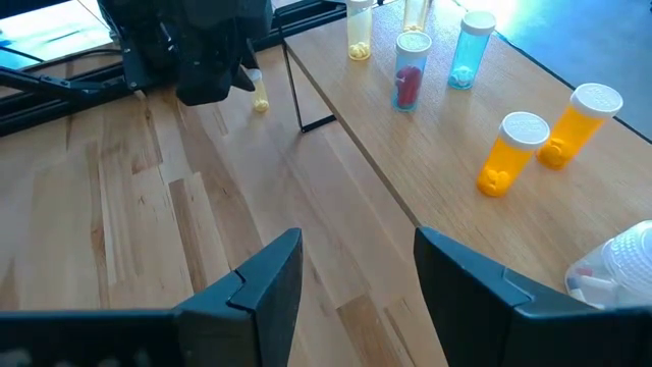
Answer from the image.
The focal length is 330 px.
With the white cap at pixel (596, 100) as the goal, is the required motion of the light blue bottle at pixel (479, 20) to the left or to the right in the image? Right.
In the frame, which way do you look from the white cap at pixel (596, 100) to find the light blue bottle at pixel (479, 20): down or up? Up.
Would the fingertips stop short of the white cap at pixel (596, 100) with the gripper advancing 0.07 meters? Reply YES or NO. YES.
